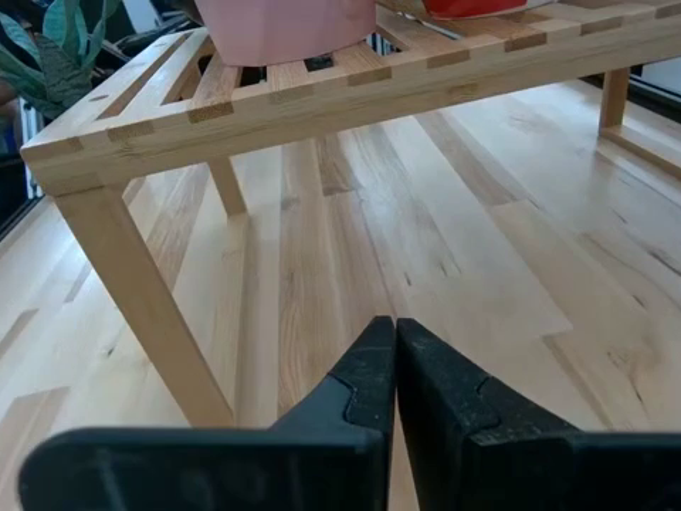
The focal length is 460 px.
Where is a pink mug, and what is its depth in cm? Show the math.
Pixel: (266, 30)
Edges: (210, 33), (369, 33)
Span in pixels = 369 - 210 = 159 px
True span ≈ 7.1 cm
Distance = focal length * true span / span in pixels = 460 * 7.1 / 159 = 20.5 cm
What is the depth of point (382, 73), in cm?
16.4
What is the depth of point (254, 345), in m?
0.326
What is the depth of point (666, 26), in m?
0.169
